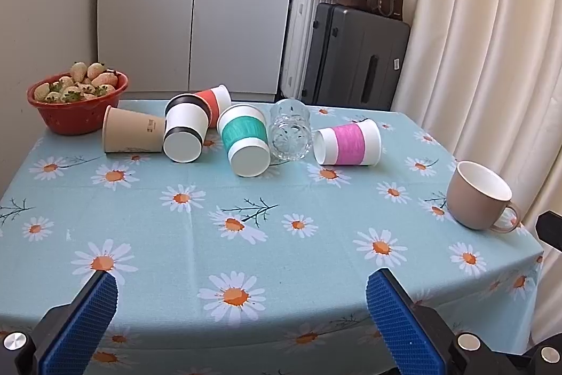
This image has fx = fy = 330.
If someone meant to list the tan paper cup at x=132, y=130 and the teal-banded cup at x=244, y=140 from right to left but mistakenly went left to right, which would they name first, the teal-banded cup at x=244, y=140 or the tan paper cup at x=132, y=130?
The tan paper cup.
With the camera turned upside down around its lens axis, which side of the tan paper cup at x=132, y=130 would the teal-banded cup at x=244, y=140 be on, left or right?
Left.
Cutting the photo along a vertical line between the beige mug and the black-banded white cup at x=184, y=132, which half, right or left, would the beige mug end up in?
Right.
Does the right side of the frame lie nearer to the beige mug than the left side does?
Yes.
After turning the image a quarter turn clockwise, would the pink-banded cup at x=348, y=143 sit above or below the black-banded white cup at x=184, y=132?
Below.
